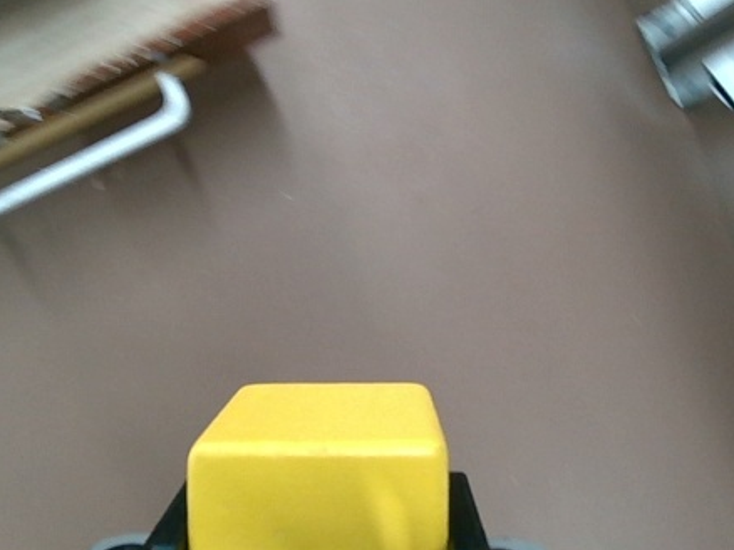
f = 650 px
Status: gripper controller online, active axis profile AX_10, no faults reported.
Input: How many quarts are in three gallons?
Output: 12 quarts
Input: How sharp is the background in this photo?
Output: It is blurry.
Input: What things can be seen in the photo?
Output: A yellow block, a wooden-looking piece with a pale handle, a shiny grey object and a brown surface
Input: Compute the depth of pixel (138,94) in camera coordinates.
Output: 46.1 cm
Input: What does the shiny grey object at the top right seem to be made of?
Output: It seems to be made of metal.
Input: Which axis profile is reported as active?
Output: AX_10
